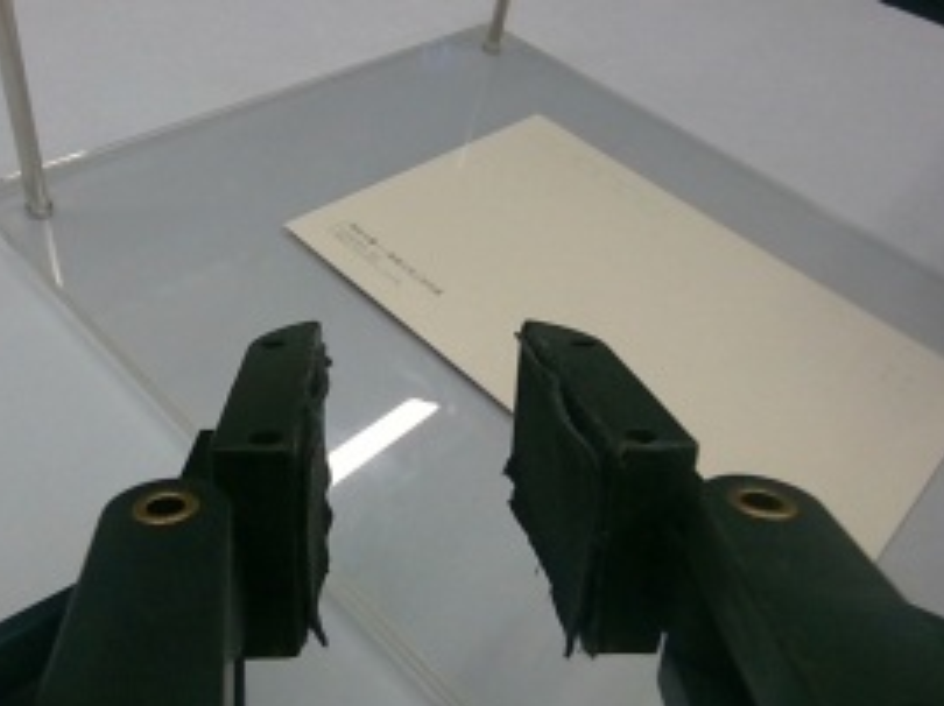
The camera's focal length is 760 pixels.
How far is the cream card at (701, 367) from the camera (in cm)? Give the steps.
Physical span ≈ 18.6 cm
Edge pixels: (389, 179), (913, 495)
Span in pixels = √((913 - 389)² + (495 - 179)²) = 612 px
Distance = focal length · physical span / span in pixels = 760 · 18.6 / 612 = 23.1 cm
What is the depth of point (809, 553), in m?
0.069
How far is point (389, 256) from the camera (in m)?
0.238
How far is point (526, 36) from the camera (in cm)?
36.0
